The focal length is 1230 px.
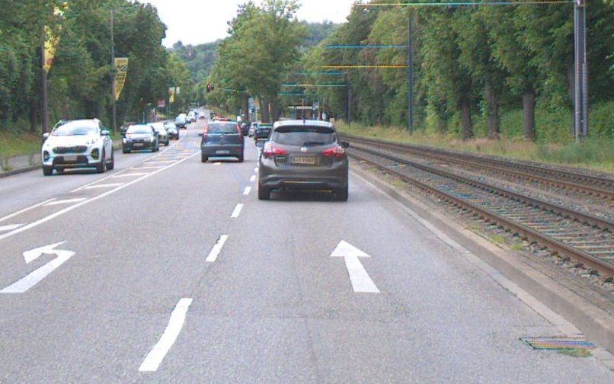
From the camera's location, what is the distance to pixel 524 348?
8675mm

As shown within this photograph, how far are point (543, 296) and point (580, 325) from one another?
5.08 ft

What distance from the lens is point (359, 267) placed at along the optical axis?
13.2 metres

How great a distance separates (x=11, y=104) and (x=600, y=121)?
2904 centimetres

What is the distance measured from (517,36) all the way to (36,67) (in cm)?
2507

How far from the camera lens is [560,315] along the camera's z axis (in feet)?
32.5

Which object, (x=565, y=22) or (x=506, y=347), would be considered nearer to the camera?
(x=506, y=347)

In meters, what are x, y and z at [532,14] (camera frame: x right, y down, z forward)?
(9.29, -6.95, 50.15)

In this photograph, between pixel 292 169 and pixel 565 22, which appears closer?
pixel 292 169

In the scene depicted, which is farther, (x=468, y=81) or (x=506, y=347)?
(x=468, y=81)

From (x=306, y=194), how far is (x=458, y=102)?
49.7 metres

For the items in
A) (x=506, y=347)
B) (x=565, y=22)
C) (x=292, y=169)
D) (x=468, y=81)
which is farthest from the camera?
(x=468, y=81)

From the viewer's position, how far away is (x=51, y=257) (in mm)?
14276

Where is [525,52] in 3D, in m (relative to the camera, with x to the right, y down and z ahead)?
(10.26, -6.24, 57.24)

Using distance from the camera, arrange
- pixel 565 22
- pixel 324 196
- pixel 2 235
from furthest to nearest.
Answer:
pixel 565 22 → pixel 324 196 → pixel 2 235

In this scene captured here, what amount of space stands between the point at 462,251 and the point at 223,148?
31.0 m

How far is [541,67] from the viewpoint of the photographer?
5064 cm

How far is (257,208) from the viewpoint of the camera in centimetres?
2203

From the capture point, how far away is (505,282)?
12.0 meters

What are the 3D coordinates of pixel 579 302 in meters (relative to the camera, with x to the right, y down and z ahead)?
(2.16, 0.84, 9.78)

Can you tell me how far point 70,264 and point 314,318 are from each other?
15.4 feet

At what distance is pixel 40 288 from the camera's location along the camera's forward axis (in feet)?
37.7

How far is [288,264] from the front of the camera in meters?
13.4
